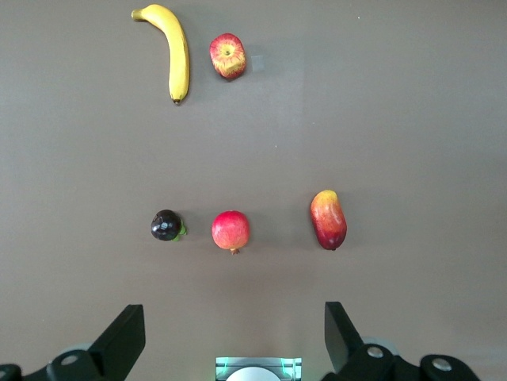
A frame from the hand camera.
<question>Is the breadth of the small red apple at 226,48 smaller than 20 centimeters?</question>
<answer>yes</answer>
<question>Give me the depth of the small red apple at 226,48.</question>
<answer>approximately 54.8 centimeters</answer>
